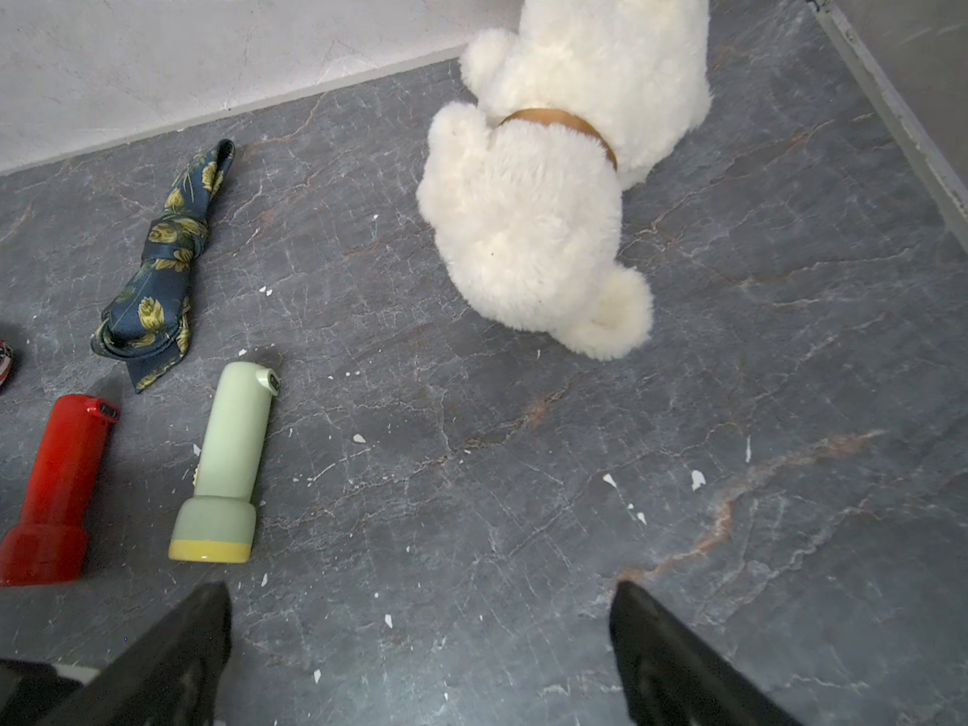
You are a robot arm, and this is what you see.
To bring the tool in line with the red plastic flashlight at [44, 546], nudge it left.
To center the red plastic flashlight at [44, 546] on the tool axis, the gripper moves 24 centimeters to the left and 13 centimeters down.
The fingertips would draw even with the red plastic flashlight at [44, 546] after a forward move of 12 centimeters.
